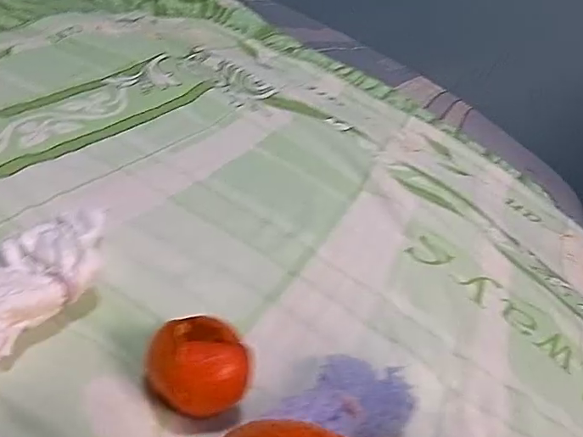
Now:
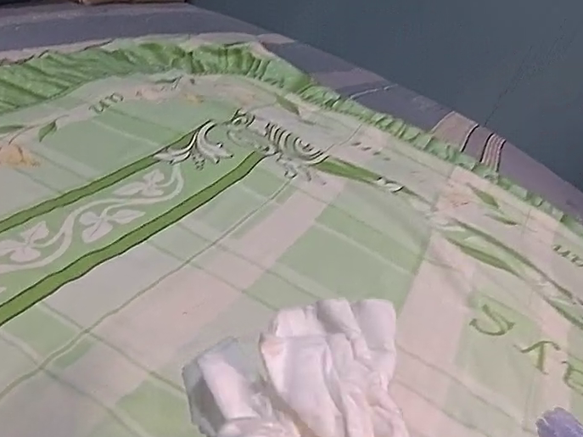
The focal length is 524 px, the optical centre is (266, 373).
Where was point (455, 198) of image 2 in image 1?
[407, 145]
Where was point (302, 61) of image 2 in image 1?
[270, 15]
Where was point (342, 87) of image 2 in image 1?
[307, 41]
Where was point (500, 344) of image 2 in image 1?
[436, 273]
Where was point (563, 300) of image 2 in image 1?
[510, 247]
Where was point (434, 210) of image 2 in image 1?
[381, 150]
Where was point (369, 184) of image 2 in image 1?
[317, 121]
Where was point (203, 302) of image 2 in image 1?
[127, 203]
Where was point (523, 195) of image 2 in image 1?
[480, 151]
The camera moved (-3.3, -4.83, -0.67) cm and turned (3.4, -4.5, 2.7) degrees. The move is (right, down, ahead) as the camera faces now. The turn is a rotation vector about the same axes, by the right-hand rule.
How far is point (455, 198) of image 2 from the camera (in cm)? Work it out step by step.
Match in image 1: (407, 145)
Lens distortion: too large to triangulate
Estimated depth ≈ 72.7 cm
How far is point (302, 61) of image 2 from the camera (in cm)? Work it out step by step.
Match in image 1: (270, 15)
Lens distortion: too large to triangulate
Estimated depth ≈ 127.5 cm
